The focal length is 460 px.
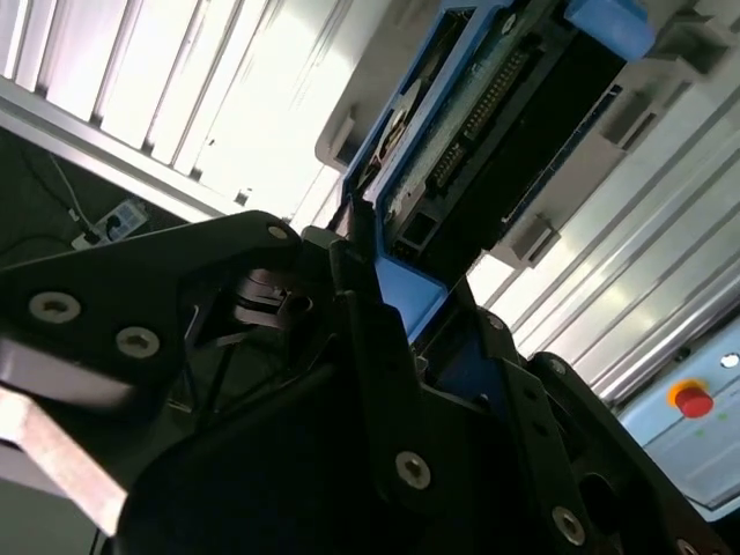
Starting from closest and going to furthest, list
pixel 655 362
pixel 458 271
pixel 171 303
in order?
pixel 171 303 → pixel 458 271 → pixel 655 362

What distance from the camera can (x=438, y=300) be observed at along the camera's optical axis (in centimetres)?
12.0

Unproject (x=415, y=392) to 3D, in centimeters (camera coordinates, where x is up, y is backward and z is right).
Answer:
(-2.0, -7.8, 0.8)

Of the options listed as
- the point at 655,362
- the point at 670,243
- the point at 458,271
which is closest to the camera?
the point at 458,271

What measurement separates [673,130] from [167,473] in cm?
41.8

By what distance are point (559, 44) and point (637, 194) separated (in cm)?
33.5

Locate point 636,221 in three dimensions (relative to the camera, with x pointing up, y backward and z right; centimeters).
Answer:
(4.6, -39.0, 23.0)

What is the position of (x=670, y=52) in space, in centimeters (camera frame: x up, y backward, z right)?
(15.3, -31.0, 20.7)

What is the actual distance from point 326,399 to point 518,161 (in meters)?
0.07

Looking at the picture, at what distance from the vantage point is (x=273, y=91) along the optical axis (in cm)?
33.5

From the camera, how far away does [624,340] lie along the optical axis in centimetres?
45.2

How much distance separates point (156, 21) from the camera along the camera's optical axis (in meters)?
0.31

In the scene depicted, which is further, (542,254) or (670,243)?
(670,243)

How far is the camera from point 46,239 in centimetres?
128.0

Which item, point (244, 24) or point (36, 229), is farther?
point (36, 229)

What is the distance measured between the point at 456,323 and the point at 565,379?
32 mm

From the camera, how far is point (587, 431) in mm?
103

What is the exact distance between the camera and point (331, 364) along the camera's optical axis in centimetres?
8.5

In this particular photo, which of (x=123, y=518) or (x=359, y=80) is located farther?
(x=359, y=80)

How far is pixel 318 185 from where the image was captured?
37.1cm

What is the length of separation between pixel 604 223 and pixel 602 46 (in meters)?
0.33

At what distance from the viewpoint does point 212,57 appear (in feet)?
1.06

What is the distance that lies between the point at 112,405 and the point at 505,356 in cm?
8.4
